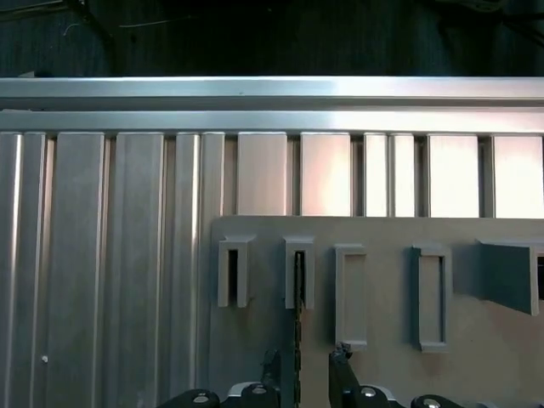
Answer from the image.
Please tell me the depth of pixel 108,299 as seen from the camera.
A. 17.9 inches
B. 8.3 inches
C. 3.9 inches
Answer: B. 8.3 inches
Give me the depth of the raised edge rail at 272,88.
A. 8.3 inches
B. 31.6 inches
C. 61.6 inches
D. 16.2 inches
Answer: A. 8.3 inches
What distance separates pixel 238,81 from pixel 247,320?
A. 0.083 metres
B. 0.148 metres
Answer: B. 0.148 metres
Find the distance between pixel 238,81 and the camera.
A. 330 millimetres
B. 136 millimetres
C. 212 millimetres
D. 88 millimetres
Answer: C. 212 millimetres
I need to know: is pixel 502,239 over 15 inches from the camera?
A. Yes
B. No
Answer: B. No
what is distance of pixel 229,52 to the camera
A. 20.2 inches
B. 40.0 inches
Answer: B. 40.0 inches
